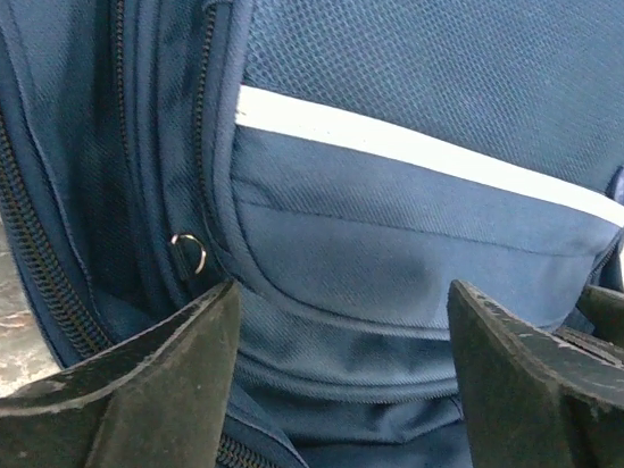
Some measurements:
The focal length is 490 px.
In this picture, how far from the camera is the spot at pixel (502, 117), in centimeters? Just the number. 15.8
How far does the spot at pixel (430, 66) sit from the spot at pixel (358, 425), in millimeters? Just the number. 118
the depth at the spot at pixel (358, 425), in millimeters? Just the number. 167
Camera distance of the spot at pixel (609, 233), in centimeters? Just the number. 21.4
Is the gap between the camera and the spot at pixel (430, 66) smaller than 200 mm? yes
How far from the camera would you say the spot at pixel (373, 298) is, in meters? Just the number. 0.148
